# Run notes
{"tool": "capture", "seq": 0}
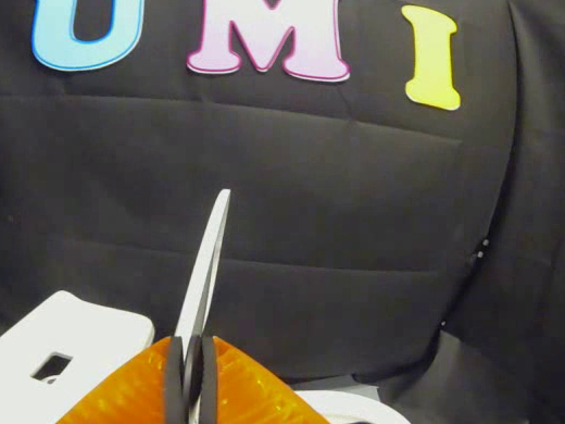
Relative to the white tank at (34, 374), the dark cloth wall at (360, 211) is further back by 49 centimeters.
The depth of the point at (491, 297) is 82 centimeters.
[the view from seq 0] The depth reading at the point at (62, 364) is 31 centimeters.
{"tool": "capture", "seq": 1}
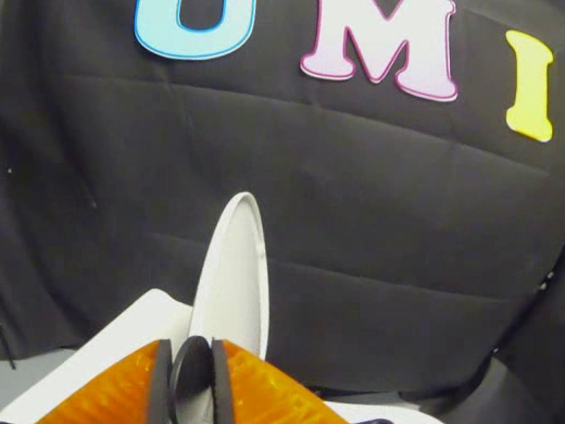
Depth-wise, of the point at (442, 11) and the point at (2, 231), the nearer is the point at (442, 11).
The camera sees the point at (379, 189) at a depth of 72 centimeters.
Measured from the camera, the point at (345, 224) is 74 centimeters away.
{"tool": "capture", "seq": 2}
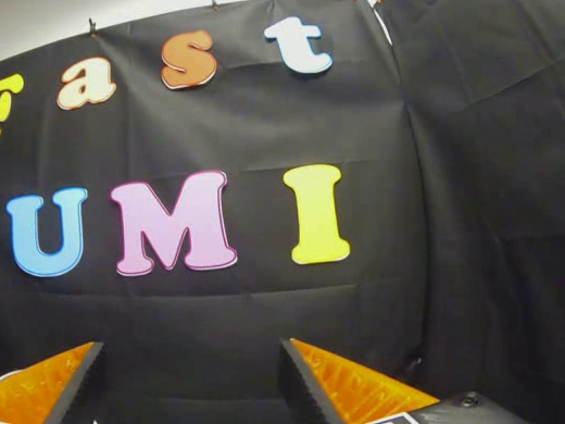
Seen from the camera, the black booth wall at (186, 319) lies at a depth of 86 centimeters.
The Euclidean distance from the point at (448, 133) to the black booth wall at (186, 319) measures 89 centimeters.
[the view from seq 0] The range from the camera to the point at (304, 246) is 77 centimeters.
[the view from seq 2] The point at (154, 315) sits 85 centimeters from the camera.
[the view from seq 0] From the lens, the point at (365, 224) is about 77 centimeters away.
